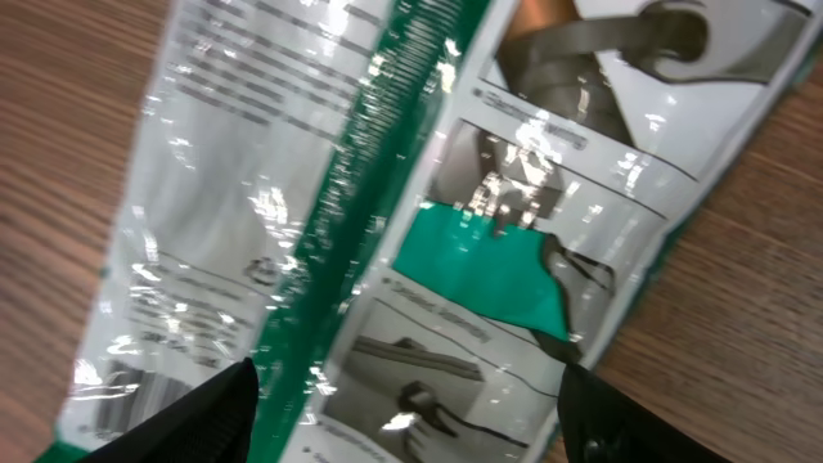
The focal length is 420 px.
forward reach from fingertips to the packet seen at column 413, row 319 (millimeters) = 12
sideways and up-down gripper shift to the packet seen at column 413, row 319 (millimeters; use signs: + is right and up) = 2, 9
